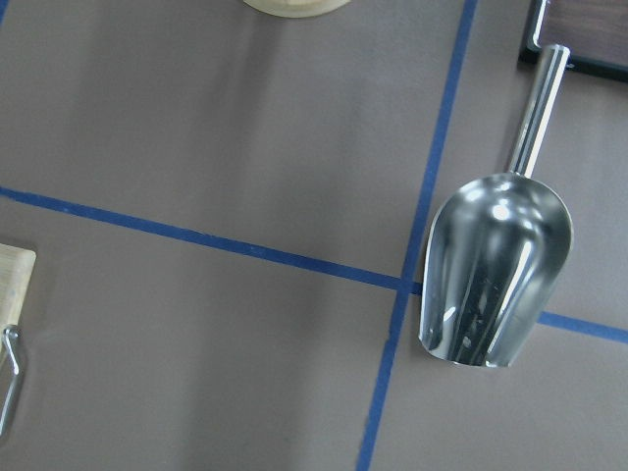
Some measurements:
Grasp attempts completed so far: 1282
Q1. What's the straight distance from the metal scoop @ column 497, row 271 over to the spot at pixel column 176, row 268?
A1. 25.1 cm

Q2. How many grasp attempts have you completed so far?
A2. 1282 grasp attempts

Q3. The spot at pixel column 176, row 268 closer than 62 cm to the lens? (yes/no)
A3. Yes

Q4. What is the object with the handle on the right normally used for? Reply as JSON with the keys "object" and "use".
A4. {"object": "scoop", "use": "scooping up loose things such as ice, flour or grain"}

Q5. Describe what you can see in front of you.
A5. A shiny scoop lies on a grey surface marked with crossing blue lines, with parts of a few other objects showing at the edges.

Q6. Camera-to-metal scoop @ column 497, row 271 range?
A6. 33.0 cm

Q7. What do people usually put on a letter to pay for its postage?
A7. A stamp

Q8. What distance is the spot at pixel column 438, row 330 from the camera at?
A8. 34.4 cm

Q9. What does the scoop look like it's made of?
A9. It seems to be made of shiny metal.

